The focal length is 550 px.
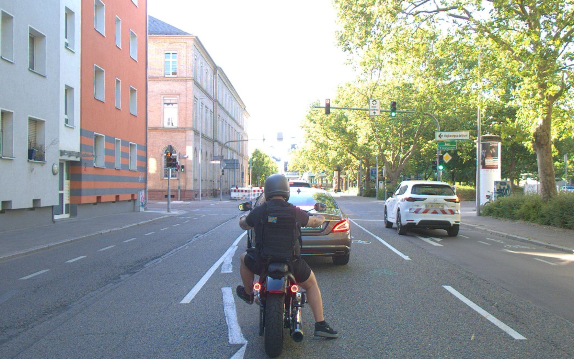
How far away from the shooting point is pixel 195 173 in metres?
50.9

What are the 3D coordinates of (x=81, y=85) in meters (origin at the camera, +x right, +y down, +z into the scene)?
(-8.09, -3.52, 22.18)

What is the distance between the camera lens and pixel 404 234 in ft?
56.2

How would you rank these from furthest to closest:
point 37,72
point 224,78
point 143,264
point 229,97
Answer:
point 229,97
point 224,78
point 37,72
point 143,264

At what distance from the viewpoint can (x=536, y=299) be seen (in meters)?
7.60

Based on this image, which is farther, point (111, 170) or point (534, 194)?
point (111, 170)

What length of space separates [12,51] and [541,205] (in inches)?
732

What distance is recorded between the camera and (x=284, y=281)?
477 cm

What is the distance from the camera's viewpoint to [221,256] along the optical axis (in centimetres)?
1211

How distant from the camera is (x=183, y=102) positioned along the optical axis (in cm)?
4852

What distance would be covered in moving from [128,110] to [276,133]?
2470 cm

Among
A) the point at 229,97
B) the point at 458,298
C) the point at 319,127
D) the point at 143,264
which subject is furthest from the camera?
the point at 319,127

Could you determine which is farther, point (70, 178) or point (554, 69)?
point (70, 178)

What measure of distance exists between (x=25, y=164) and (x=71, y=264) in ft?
25.5

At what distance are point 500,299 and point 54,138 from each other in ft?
54.4

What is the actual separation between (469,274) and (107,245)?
9324 millimetres

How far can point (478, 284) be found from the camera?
8.62 meters

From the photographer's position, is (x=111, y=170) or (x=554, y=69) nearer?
(x=554, y=69)

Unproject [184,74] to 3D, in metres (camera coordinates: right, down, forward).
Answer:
(-8.87, -8.69, 48.55)

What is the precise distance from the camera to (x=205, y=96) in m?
55.7

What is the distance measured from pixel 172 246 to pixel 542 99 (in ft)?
46.3

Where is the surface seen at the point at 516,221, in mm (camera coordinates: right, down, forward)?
(9094, 1586, 21701)

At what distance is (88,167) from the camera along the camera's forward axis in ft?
74.3
